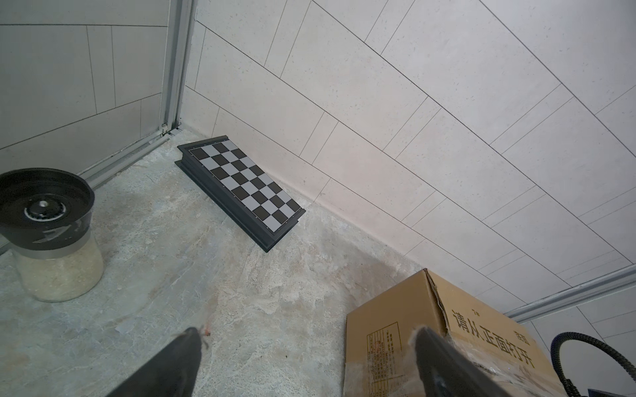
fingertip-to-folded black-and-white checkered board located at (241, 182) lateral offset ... 5.1 in left.
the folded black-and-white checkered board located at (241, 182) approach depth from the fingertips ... 14.3 in.
